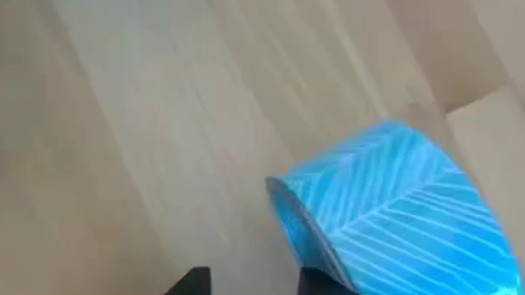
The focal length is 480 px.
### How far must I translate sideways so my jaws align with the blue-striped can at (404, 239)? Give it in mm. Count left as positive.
-26

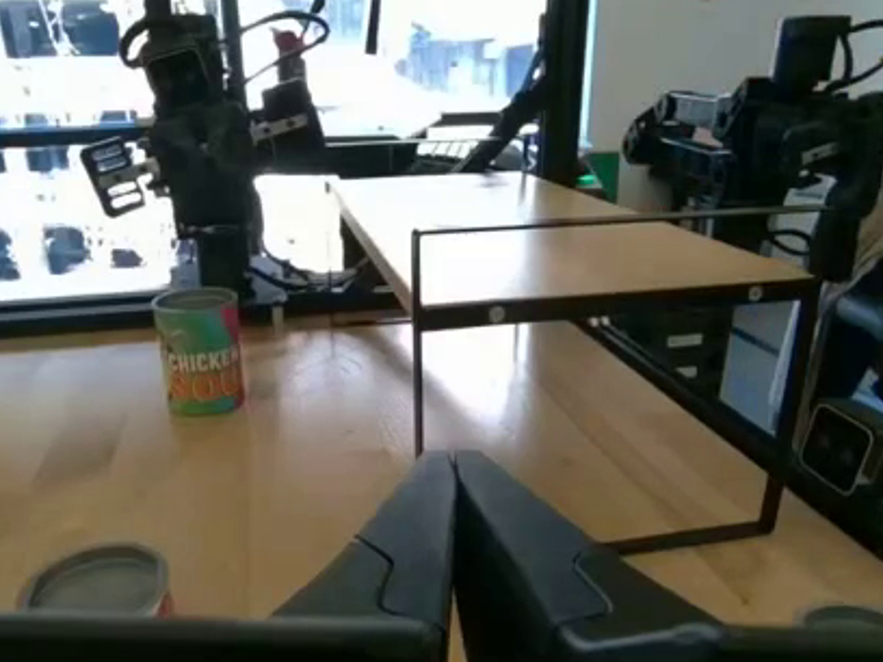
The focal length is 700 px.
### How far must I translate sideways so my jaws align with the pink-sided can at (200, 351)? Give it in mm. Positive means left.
149

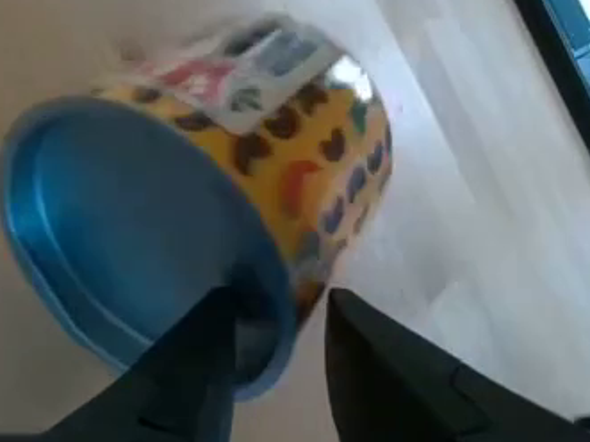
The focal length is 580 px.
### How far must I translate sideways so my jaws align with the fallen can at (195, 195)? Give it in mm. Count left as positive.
17

